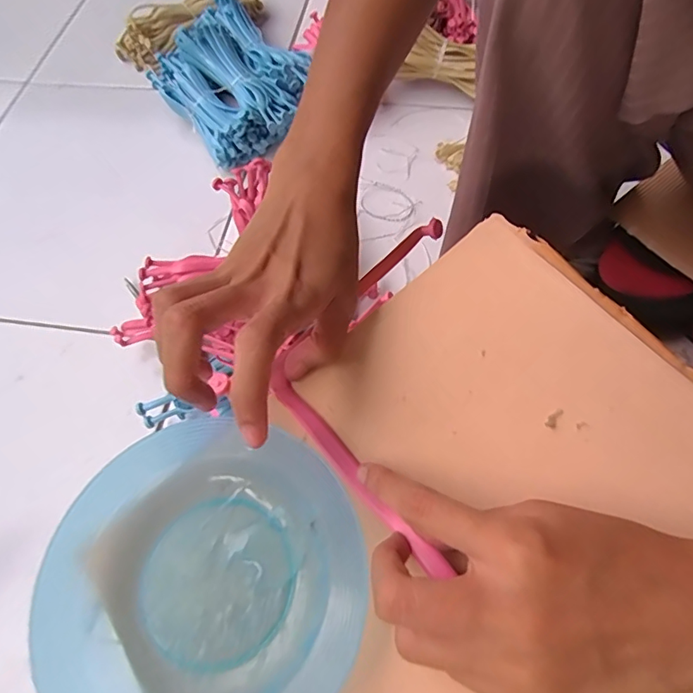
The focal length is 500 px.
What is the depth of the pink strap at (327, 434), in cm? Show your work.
Edges: (433, 219), (447, 578)
Physical span ≈ 19.6 cm
Span in pixels = √((447 - 433)² + (578 - 219)²) = 359 px
Depth = focal length · physical span / span in pixels = 500 · 19.6 / 359 = 27.3 cm
